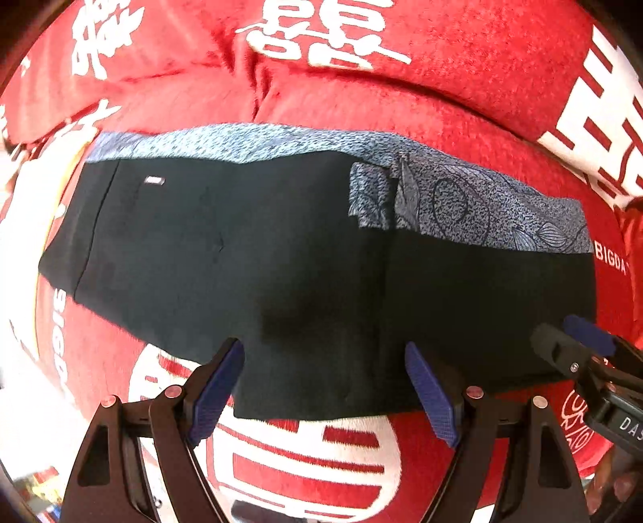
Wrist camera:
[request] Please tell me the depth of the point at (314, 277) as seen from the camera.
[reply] 149 mm.
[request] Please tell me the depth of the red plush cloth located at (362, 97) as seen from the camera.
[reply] 216 mm.
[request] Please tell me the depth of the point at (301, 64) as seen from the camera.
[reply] 194 mm.
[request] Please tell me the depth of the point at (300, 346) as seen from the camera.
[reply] 144 mm.
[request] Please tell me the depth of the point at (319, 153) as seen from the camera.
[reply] 159 mm.
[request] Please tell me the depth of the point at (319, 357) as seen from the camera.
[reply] 141 mm.
